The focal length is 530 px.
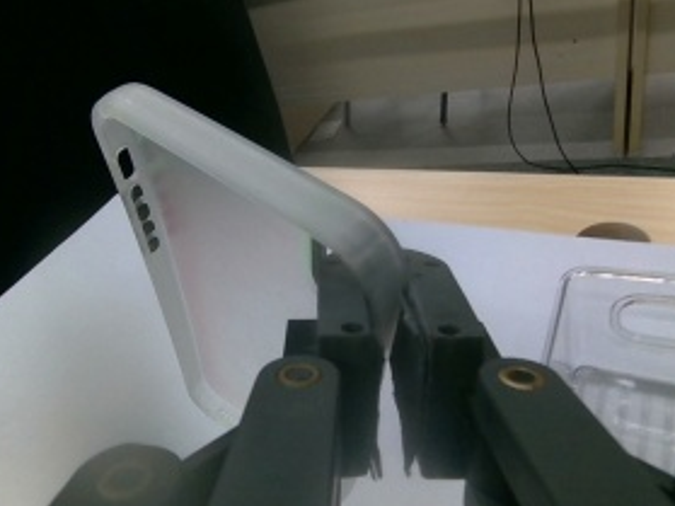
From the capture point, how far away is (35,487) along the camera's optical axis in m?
0.332

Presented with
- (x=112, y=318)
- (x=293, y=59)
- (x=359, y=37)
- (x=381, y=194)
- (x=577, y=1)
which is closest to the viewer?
(x=112, y=318)

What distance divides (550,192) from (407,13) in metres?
1.108

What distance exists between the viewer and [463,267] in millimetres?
373

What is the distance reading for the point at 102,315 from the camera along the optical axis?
453mm

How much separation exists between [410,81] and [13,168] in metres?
1.050

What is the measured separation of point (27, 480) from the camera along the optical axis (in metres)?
0.338

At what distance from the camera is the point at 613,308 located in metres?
0.247

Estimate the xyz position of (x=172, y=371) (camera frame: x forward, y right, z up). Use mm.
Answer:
(375, -119, -86)

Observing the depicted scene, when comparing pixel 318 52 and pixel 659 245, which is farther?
pixel 318 52

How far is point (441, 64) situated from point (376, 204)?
1.086 m

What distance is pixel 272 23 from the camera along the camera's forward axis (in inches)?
61.30

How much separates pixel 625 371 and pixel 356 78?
4.713 feet

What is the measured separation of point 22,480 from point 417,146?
1.658m

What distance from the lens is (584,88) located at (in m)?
1.651

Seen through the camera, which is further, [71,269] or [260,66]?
[260,66]

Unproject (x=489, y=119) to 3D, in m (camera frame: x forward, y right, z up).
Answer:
(1.822, 0.524, 0.458)

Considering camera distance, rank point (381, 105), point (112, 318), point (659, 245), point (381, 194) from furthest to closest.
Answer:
point (381, 105)
point (381, 194)
point (112, 318)
point (659, 245)

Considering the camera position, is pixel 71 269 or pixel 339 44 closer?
pixel 71 269

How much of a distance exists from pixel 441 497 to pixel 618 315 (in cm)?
12.2

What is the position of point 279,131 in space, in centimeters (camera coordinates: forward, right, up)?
(147.5, -16.3, 33.8)

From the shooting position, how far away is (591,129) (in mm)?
1543

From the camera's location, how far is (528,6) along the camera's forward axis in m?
1.270
